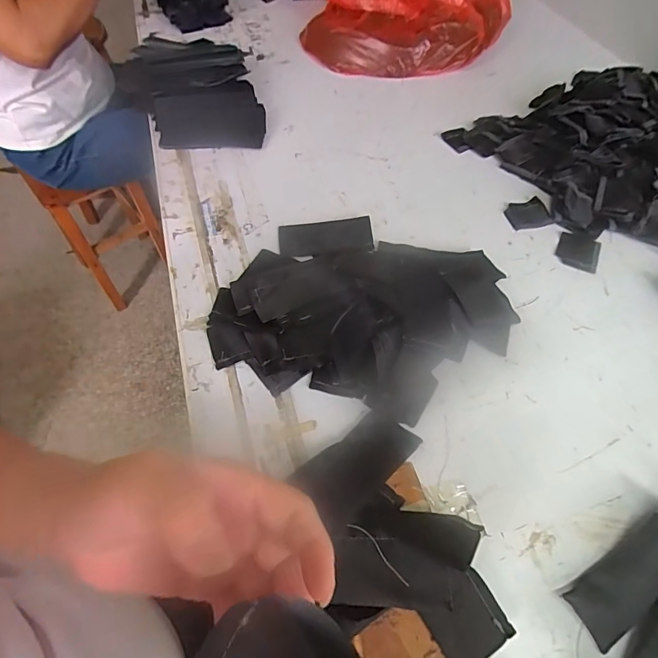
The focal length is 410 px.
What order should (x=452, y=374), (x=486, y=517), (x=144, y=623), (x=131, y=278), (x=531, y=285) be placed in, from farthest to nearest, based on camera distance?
1. (x=131, y=278)
2. (x=531, y=285)
3. (x=452, y=374)
4. (x=486, y=517)
5. (x=144, y=623)

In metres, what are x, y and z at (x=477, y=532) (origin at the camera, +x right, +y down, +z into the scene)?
(0.115, 0.157, 0.319)

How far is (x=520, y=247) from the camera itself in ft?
1.70

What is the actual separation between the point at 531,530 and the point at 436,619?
0.370 ft

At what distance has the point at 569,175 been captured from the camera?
0.56 meters

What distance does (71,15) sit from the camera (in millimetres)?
742

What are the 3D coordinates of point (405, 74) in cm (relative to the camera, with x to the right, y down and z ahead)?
(13.7, -45.6, 73.9)

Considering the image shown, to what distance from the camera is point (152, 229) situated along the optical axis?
1261 millimetres

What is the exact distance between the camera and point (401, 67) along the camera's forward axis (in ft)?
2.40

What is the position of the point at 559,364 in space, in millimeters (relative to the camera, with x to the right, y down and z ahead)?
(239, 37, 429)

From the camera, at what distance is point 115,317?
1392 millimetres

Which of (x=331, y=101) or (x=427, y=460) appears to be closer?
(x=427, y=460)

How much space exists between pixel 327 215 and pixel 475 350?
0.25 m

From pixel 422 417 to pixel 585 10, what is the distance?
133.2 cm

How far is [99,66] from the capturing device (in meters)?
0.96

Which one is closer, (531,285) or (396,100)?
(531,285)

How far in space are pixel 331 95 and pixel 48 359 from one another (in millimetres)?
1195

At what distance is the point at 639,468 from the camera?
37.2cm

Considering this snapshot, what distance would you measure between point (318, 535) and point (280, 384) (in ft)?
0.76

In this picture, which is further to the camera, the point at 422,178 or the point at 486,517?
the point at 422,178

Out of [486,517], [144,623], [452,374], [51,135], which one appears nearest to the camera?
[144,623]

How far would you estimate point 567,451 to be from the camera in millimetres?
382

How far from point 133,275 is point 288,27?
988mm
